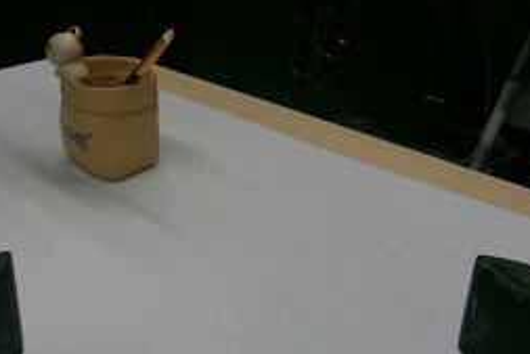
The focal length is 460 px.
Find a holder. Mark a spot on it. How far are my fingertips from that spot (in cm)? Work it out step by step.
Where the fingertips would meet: pixel (236, 266), depth ≈ 11.2 cm
Holder: pixel (109, 120), depth ≈ 33.2 cm
Ahead = object depth - fingertip depth = 33.2 - 11.2 = 22.0 cm
Right of the fingertips ≈ -7.5 cm
Down from the fingertips ≈ -9.4 cm
Distance = √(ahead² + right² + down²) = √(22.0² + (-7.5)² + (-9.4)²) = 25.1 cm
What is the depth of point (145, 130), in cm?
35.2
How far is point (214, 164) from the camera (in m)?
0.39
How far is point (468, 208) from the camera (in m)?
0.34
